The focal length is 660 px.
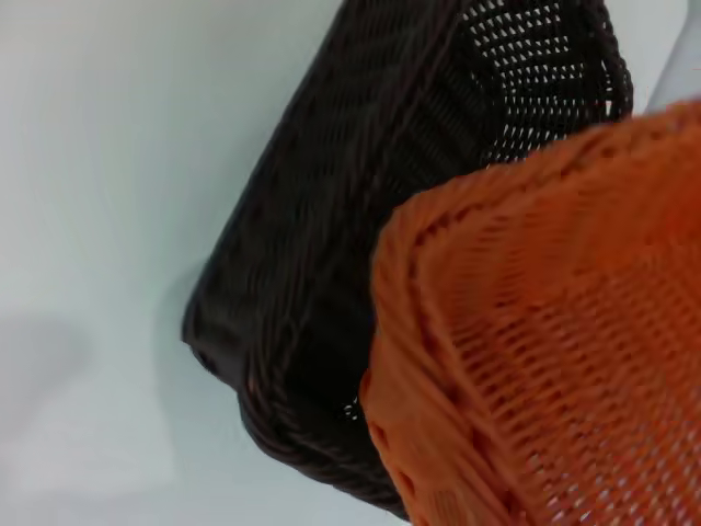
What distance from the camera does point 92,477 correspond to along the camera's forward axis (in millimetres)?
304

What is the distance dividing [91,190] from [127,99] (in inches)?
1.66

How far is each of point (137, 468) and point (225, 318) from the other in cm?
9.4

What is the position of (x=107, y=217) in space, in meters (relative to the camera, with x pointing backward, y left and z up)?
(-0.289, 0.108, 0.020)

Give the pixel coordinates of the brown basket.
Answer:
(360,241)

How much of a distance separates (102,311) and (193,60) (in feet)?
0.40

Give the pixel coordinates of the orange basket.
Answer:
(560,350)

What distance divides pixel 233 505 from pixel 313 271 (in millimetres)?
180

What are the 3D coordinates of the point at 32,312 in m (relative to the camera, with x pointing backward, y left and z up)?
(-0.273, 0.133, -0.020)

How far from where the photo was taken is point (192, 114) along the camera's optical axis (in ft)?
1.02

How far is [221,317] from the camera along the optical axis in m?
0.29

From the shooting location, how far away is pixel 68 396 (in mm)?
290

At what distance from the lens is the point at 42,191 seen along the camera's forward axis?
26.9cm

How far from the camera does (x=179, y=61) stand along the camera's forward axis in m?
0.30

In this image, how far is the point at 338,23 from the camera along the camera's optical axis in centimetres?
35.0

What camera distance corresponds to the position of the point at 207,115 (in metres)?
0.32
